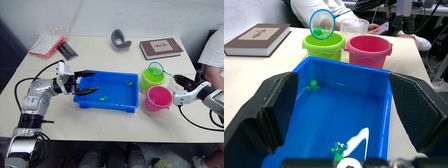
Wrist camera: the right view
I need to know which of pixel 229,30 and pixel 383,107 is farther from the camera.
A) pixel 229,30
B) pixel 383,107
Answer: A
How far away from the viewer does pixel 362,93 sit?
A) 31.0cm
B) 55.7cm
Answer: A
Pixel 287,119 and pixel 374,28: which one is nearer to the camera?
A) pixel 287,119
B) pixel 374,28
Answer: A
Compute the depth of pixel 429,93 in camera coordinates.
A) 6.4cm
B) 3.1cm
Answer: A
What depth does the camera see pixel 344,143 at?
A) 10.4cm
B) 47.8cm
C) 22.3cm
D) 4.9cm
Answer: C
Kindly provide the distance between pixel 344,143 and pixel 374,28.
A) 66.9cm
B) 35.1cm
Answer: A
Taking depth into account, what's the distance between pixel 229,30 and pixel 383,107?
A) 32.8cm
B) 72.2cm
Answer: B
